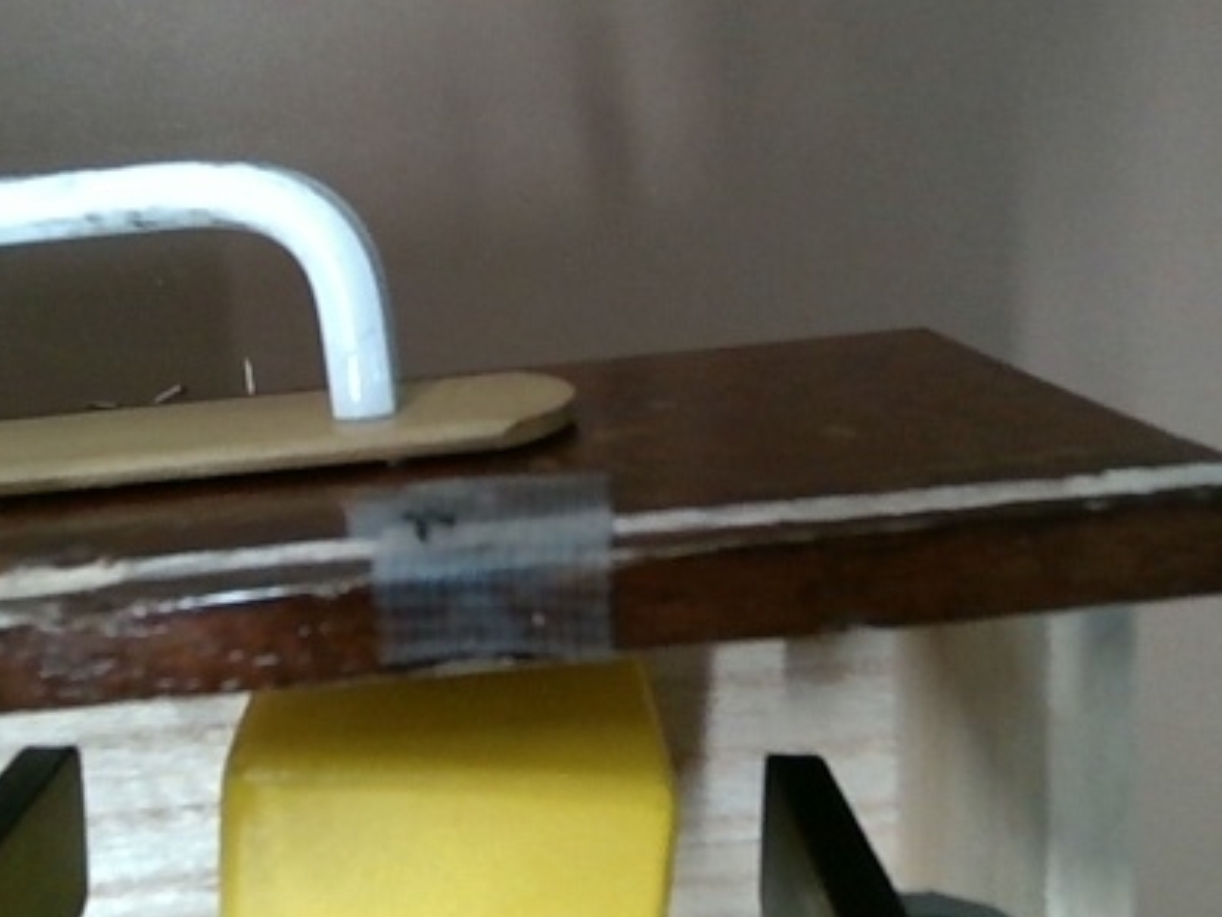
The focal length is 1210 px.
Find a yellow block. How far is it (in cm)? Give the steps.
Pixel: (449, 843)
Edge pixels: (225, 876), (666, 876)
Size in the image = 666 - 225 = 441 px
Physical size ≈ 5.1 cm
Distance from the camera = focal length · physical size / size in the image = 1210 · 5.1 / 441 = 14.0 cm
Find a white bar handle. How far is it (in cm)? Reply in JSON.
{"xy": [290, 206], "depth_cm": 13.5}
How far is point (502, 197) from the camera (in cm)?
28.2
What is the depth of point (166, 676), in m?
0.107
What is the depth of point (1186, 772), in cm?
32.3
